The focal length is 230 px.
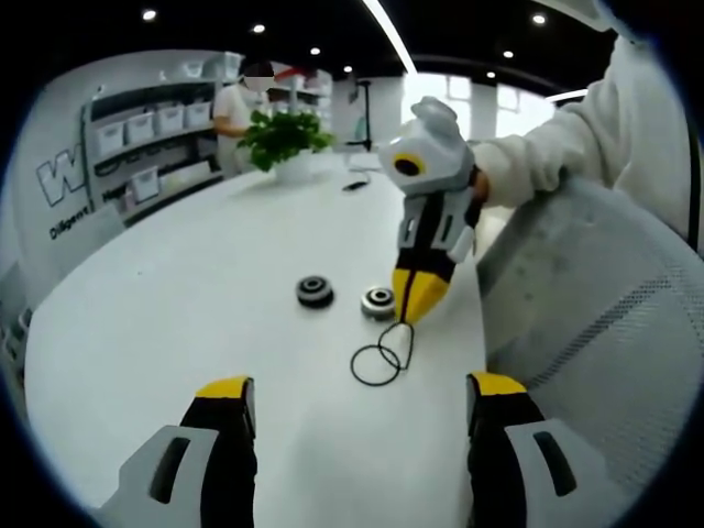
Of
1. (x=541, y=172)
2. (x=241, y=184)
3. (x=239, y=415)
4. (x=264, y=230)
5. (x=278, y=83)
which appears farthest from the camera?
(x=278, y=83)

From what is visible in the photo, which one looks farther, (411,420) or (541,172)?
(541,172)

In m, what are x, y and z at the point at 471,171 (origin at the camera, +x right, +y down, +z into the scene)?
(0.106, -0.094, 0.187)

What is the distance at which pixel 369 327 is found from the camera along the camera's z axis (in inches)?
9.32

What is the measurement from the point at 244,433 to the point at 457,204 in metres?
0.215

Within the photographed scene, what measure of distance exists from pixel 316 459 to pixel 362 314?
6.18 inches

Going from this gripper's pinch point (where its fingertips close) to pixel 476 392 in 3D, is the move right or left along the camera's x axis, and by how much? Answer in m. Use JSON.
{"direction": "right", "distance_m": 0.050}

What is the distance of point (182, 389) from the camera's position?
15.7cm

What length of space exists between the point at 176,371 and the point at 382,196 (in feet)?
2.013

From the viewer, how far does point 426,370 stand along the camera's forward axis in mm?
190

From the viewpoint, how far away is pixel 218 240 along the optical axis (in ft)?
1.401

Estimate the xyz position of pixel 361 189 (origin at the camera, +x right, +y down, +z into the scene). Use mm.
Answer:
(12, -255, 699)

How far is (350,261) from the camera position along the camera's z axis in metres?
0.343

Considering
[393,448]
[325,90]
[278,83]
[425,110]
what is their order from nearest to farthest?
[393,448]
[425,110]
[278,83]
[325,90]

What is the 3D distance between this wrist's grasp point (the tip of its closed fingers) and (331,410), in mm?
70

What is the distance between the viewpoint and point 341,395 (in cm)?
17.3

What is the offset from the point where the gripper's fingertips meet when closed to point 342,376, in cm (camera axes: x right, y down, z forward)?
(-1.6, 3.1, 7.2)

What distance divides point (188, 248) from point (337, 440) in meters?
0.468

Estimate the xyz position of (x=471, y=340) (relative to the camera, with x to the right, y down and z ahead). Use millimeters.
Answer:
(116, 70, 214)

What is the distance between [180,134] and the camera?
1.459 m

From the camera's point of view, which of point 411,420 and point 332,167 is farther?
point 332,167

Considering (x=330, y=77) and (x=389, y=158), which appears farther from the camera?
(x=330, y=77)

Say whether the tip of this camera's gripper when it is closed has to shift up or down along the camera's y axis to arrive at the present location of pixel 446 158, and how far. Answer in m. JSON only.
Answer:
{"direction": "up", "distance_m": 0.151}

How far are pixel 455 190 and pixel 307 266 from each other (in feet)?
0.737

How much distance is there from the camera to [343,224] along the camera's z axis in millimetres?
460

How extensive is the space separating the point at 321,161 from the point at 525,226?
1.381 m

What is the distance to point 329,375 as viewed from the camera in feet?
0.619
